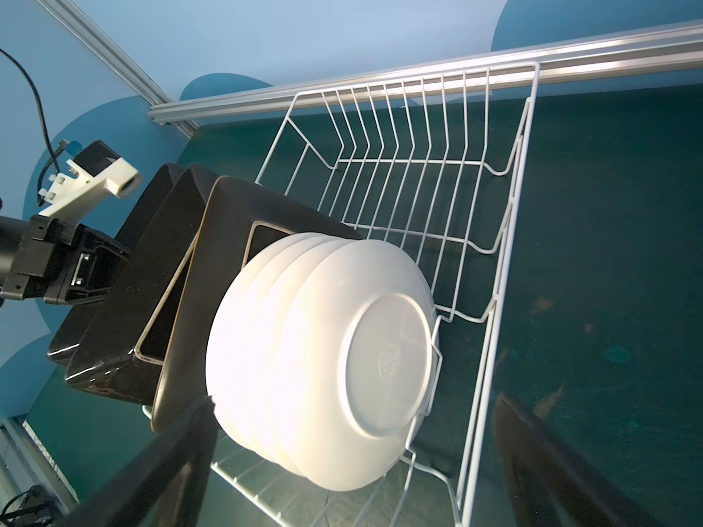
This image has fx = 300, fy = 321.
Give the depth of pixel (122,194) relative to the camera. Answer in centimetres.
About 30.3 centimetres from the camera.

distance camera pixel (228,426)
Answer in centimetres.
It's roughly 24.1 centimetres from the lens.

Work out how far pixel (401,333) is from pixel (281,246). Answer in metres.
approx 0.129 metres

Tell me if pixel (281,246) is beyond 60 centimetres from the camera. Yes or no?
no

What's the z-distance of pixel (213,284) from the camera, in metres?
0.242 metres or so.

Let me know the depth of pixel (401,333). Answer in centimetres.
I'd say 26.7 centimetres.

